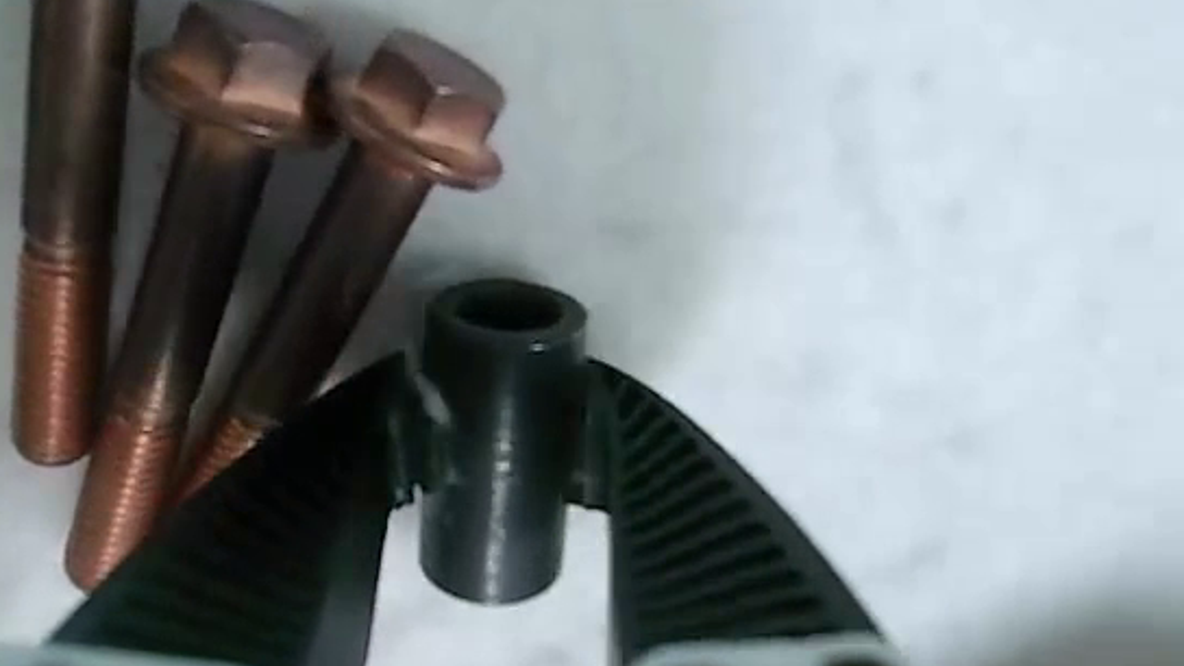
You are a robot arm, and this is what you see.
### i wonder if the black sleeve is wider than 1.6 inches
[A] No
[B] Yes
[A]

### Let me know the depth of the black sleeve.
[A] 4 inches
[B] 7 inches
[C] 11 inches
[A]

